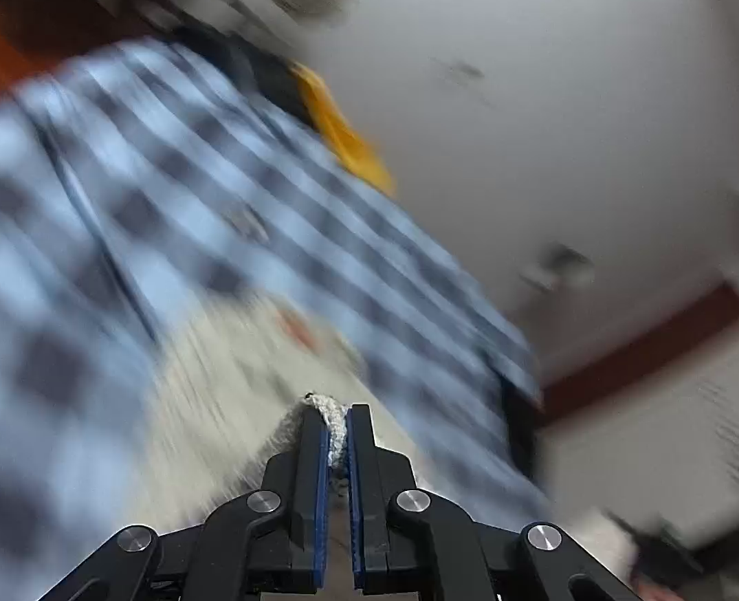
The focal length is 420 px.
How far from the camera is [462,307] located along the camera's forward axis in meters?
1.30

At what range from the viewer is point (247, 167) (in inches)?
29.44

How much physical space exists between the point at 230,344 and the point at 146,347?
0.12 metres

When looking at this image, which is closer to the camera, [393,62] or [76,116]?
[76,116]

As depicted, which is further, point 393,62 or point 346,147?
point 393,62

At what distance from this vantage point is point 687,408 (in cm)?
210.3

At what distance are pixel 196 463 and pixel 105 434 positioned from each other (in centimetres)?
10.2

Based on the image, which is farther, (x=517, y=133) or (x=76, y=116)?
(x=517, y=133)

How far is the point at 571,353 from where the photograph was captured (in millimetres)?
3185

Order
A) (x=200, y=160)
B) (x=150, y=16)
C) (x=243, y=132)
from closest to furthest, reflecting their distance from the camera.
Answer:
(x=200, y=160), (x=243, y=132), (x=150, y=16)

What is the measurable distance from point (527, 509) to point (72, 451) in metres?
1.09

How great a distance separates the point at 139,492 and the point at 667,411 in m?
2.92

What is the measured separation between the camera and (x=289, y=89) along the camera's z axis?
3.127 ft

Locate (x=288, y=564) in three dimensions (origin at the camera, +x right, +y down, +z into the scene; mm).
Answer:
(-14, 47, 64)

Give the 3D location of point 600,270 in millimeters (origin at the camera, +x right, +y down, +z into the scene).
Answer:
(1642, -211, 2686)

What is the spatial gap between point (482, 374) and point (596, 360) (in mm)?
2390

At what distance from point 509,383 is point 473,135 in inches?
58.89

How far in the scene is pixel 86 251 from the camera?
396mm

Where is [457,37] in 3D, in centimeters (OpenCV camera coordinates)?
(47.5, -134.7, 184.9)

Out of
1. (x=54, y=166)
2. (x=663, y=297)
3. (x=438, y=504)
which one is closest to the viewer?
(x=438, y=504)

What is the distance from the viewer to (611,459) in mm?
2244

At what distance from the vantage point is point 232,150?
73.6cm

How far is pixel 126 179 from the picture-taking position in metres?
0.49
